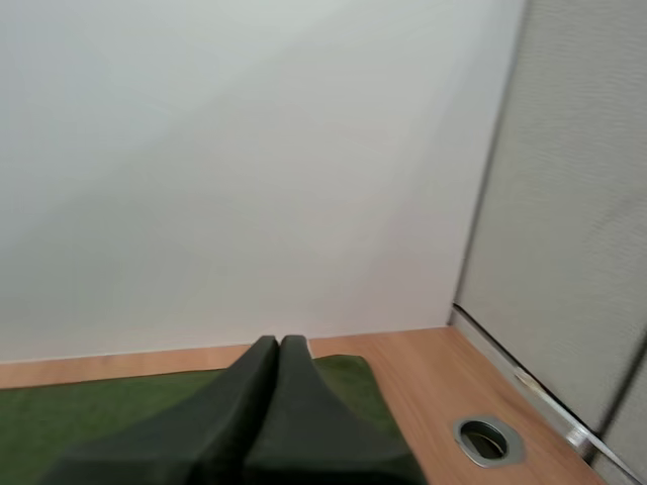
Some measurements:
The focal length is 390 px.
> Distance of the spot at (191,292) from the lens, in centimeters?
52.6 cm
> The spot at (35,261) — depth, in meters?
0.459 m
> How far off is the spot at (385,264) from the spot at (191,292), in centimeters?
27.9 cm
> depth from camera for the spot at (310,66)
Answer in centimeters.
44.5 cm
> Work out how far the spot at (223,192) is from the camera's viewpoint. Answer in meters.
0.481 m
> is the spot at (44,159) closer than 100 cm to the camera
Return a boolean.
true
